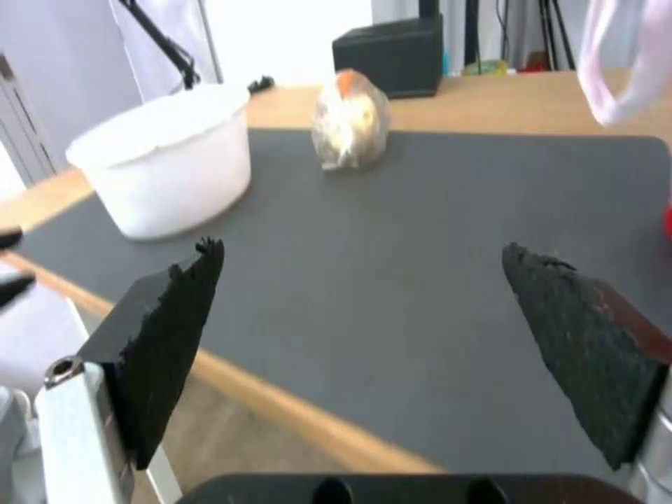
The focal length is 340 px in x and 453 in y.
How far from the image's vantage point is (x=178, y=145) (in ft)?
1.264

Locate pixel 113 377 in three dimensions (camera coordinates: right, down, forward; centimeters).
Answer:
(-4.9, 2.0, 7.4)

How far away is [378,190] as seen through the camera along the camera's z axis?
44.8 cm

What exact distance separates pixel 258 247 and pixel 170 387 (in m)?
0.319

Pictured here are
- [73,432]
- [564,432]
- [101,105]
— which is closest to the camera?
[73,432]

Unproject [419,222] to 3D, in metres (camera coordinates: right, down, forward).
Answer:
(0.093, -0.025, 0.384)

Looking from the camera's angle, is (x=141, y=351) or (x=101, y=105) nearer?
(x=141, y=351)

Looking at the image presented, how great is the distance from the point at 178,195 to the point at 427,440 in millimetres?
348

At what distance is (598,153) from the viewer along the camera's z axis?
41.7 cm

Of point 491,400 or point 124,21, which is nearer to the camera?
point 491,400

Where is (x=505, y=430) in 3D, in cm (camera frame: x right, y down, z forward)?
(10.8, 8.5, 21.7)

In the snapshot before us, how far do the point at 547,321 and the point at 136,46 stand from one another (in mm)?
1397

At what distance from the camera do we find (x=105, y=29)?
1.125 metres

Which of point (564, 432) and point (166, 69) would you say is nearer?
point (564, 432)

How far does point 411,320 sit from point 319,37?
0.744 m

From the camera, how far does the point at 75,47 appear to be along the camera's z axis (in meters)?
1.044

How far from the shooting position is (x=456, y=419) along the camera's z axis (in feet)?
0.745

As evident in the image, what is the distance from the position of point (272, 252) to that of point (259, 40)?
0.732 metres

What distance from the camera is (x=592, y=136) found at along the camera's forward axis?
447 mm

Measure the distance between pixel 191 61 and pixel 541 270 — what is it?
0.988 m

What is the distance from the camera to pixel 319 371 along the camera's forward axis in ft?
0.896

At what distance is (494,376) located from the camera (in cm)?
24.4

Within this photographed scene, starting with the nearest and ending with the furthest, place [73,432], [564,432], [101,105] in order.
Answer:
[73,432]
[564,432]
[101,105]
